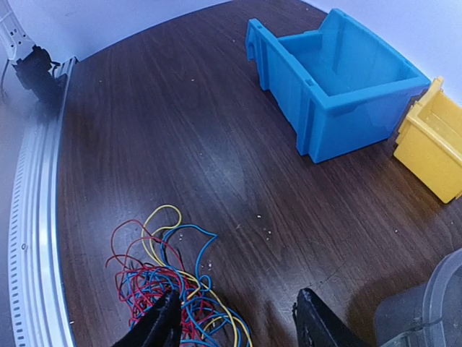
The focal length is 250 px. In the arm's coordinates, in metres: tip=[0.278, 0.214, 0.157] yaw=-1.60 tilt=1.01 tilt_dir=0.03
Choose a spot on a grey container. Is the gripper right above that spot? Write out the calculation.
Grey container: at (421, 317)
Spot straight below the gripper: (254, 311)
Error right in the picture ~ 0.101 m
Error up in the picture ~ -0.023 m
Picture right, in the arm's axes = (cos(yaw), sin(yaw)) = (cos(-1.60), sin(-1.60)) = (-0.029, -1.000)
Picture up, in the arm's axes = (-sin(yaw), cos(yaw)) = (1.000, -0.029)
Move = error right * picture right + error up * picture up = 0.101 * (-0.029, -1.000) + (-0.023) * (1.000, -0.029) = (-0.026, -0.100) m
Goal = tip + move = (0.278, 0.214) + (-0.026, -0.100) = (0.252, 0.114) m
Length of the move = sqrt((-0.026)**2 + (-0.100)**2) = 0.103 m
Lined up (within 0.02 m)? 0.103 >= 0.02, so no
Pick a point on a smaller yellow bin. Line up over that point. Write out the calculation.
Smaller yellow bin: at (429, 141)
Spot straight below the gripper: (254, 311)
Error right in the picture ~ 0.211 m
Error up in the picture ~ 0.140 m
Picture right, in the arm's axes = (cos(yaw), sin(yaw)) = (cos(-1.60), sin(-1.60)) = (-0.029, -1.000)
Picture up, in the arm's axes = (-sin(yaw), cos(yaw)) = (1.000, -0.029)
Move = error right * picture right + error up * picture up = 0.211 * (-0.029, -1.000) + 0.140 * (1.000, -0.029) = (0.134, -0.215) m
Goal = tip + move = (0.278, 0.214) + (0.134, -0.215) = (0.412, -0.001) m
Length of the move = sqrt(0.134**2 + (-0.215)**2) = 0.253 m
Lined up already (within 0.02 m)? 0.253 >= 0.02, so no
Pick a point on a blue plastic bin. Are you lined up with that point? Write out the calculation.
Blue plastic bin: at (341, 84)
Spot straight below the gripper: (254, 311)
Error right in the picture ~ 0.163 m
Error up in the picture ~ 0.315 m
Picture right, in the arm's axes = (cos(yaw), sin(yaw)) = (cos(-1.60), sin(-1.60)) = (-0.029, -1.000)
Picture up, in the arm's axes = (-sin(yaw), cos(yaw)) = (1.000, -0.029)
Move = error right * picture right + error up * picture up = 0.163 * (-0.029, -1.000) + 0.315 * (1.000, -0.029) = (0.310, -0.172) m
Goal = tip + move = (0.278, 0.214) + (0.310, -0.172) = (0.588, 0.042) m
Length of the move = sqrt(0.310**2 + (-0.172)**2) = 0.355 m
Lined up (within 0.02 m)? 0.355 >= 0.02, so no
